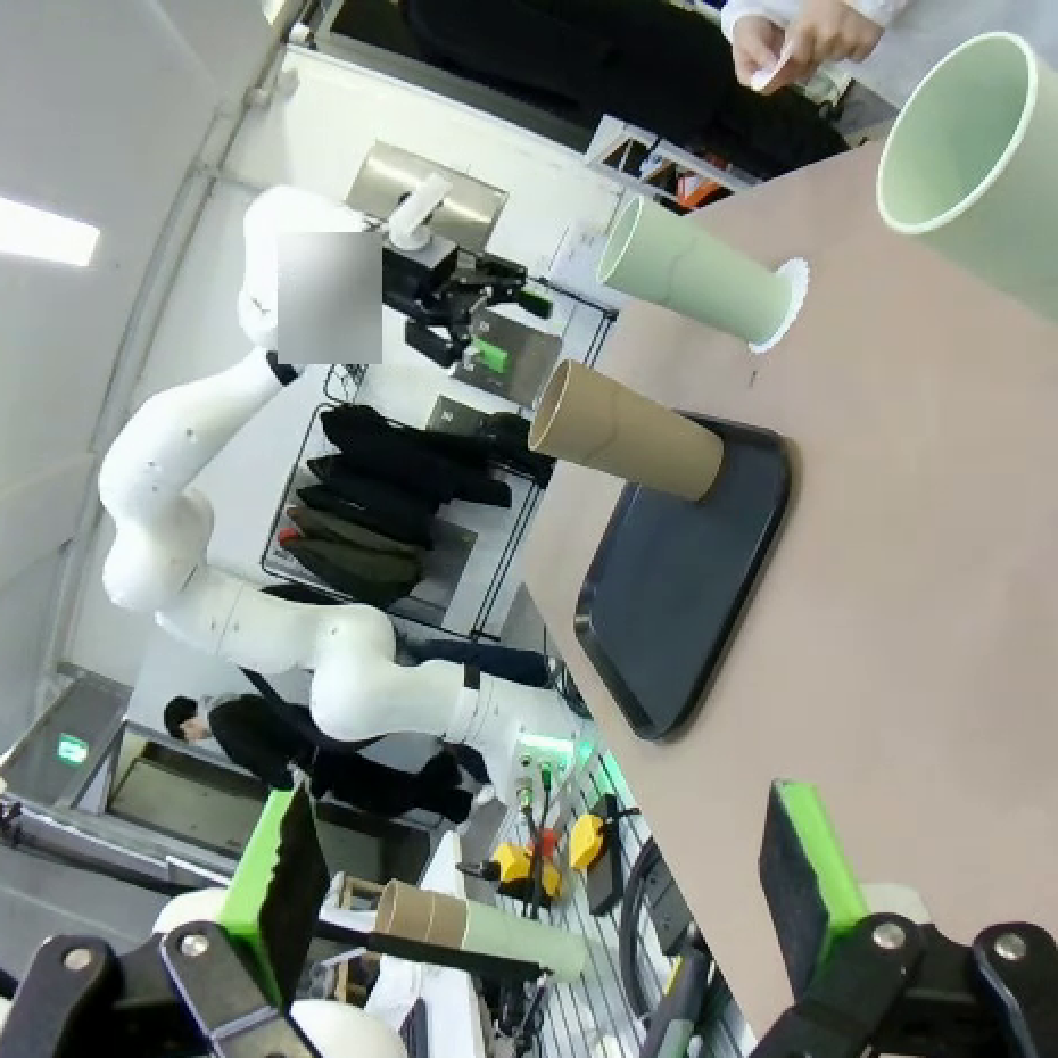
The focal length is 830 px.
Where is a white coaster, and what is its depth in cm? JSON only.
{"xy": [797, 271], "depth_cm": 67.7}
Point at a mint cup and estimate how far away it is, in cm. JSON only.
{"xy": [660, 260], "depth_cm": 63.8}
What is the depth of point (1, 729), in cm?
377.4
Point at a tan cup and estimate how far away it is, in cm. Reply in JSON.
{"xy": [594, 422], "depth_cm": 65.5}
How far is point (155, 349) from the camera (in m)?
4.231
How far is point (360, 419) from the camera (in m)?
4.131
